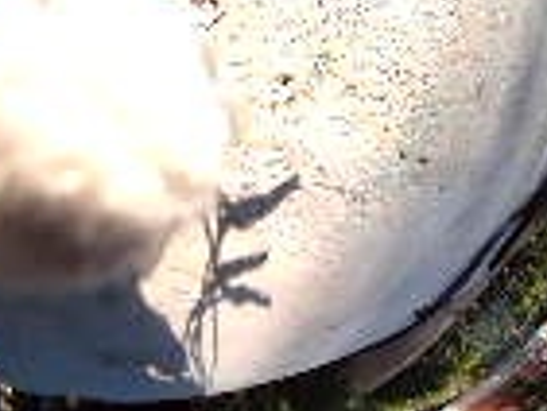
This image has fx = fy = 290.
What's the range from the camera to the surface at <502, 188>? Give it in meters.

About 0.238 meters

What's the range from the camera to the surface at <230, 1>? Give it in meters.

About 0.061 meters

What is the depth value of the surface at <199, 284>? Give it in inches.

About 5.2 inches

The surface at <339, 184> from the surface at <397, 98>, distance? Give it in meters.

About 0.042 meters

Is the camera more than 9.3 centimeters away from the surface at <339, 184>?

Yes

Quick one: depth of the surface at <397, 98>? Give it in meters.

About 0.106 meters

